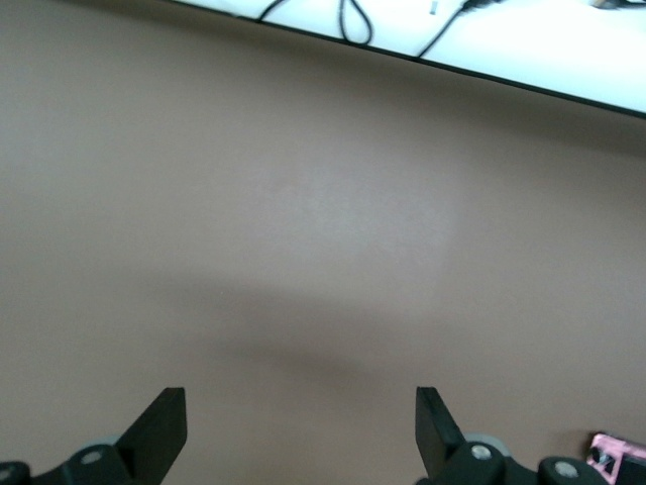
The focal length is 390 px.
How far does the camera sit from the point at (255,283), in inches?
20.3 inches
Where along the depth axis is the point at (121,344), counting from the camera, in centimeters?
51.2 centimeters
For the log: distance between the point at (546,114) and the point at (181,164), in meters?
0.492 meters
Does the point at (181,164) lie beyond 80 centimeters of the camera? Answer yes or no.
no
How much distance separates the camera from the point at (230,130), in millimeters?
517 millimeters
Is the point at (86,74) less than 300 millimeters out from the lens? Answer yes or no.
no
